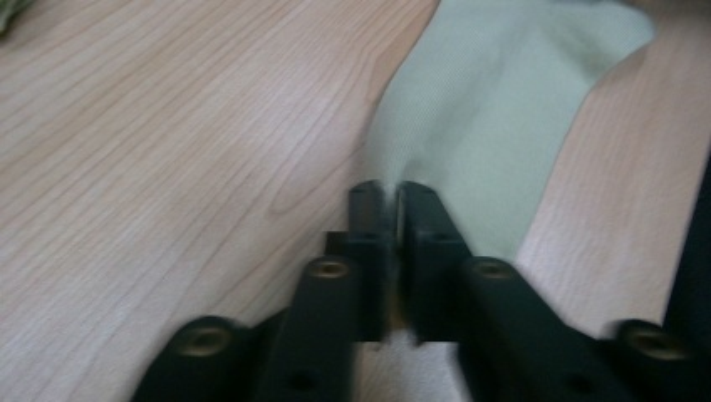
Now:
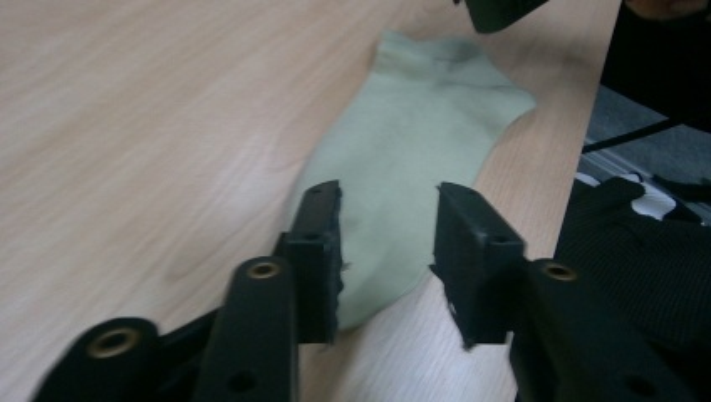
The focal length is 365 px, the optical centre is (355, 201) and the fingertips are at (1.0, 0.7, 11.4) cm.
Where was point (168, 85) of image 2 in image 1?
[252, 4]
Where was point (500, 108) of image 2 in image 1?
[606, 40]
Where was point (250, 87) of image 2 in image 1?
[340, 8]
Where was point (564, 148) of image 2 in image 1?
[680, 93]
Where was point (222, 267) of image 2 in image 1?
[324, 204]
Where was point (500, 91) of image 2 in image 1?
[610, 14]
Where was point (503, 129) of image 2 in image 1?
[606, 71]
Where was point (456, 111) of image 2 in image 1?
[549, 43]
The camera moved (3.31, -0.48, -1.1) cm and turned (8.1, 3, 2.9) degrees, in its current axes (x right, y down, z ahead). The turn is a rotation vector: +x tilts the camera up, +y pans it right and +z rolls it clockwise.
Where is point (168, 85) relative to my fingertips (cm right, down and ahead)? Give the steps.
Same point in image 1: (252, 4)
Lens distortion: small
Without the rotation = (252, 4) rotated by (-8.1, -3, -2.9) degrees = (230, 69)
Disparity in x = 230 - 168 = 62 px
Pixels from centre = 230 - 355 = -125 px
Depth = (focal length × move right - pixels from centre × move ahead) / disparity = (365 × 3.31 - (-125) × (-1.1)) / 62 = (1208.15 - 137.5) / 62 = 1070.65 / 62 = 17.3 cm
Right of the camera = (x - centre x) × depth / focal length = (168 - 355) × 17.3 / 365 = -8.9 cm
Down from the camera = (y - centre y) × depth / focal length = (85 - 201) × 17.3 / 365 = -5.5 cm
From the fingertips = (right, down, depth) - fingertips = (-8.9, -5.5, 17.3) - (1.0, 0.7, 11.4) = (-9.9, -6.2, 5.9) cm
Between the fingers? no
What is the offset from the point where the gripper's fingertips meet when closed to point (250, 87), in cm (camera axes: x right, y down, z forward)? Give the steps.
Same point in image 1: (340, 8)
Lens distortion: small
Without the rotation = (340, 8) rotated by (-8.1, -3, -2.9) degrees = (314, 71)
Disparity in x = 314 - 250 = 64 px
Pixels from centre = 314 - 355 = -41 px
Depth = (focal length × move right - pixels from centre × move ahead) / disparity = (365 × 3.31 - (-41) × (-1.1)) / 64 = (1208.15 - 45.1) / 64 = 1163.05 / 64 = 18.2 cm
Right of the camera = (x - centre x) × depth / focal length = (250 - 355) × 18.2 / 365 = -5.2 cm
Down from the camera = (y - centre y) × depth / focal length = (87 - 201) × 18.2 / 365 = -5.7 cm
From the fingertips = (right, down, depth) - fingertips = (-5.2, -5.7, 18.2) - (1.0, 0.7, 11.4) = (-6.2, -6.4, 6.8) cm
Between the fingers? no
